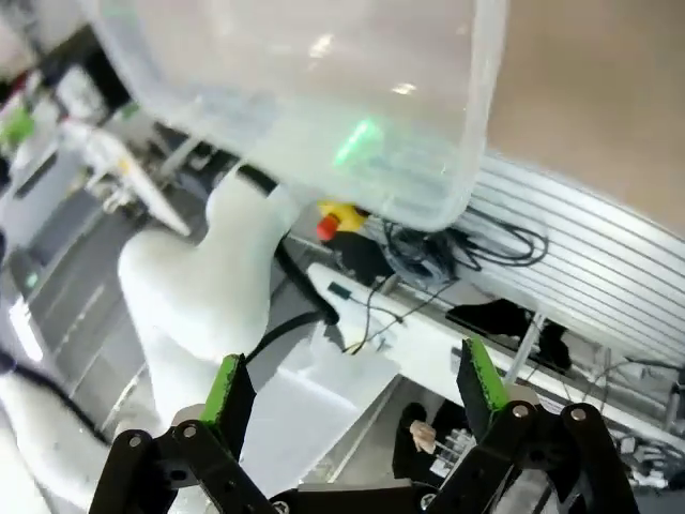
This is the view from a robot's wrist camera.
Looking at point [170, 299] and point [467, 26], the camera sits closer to point [467, 26].
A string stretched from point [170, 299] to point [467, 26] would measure 0.386 m.
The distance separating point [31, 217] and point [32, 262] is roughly 0.622 m.
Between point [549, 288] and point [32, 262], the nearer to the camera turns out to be point [549, 288].
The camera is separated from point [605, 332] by 0.586 m.
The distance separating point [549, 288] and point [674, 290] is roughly 0.229 m.
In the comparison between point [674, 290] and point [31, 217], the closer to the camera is point [674, 290].
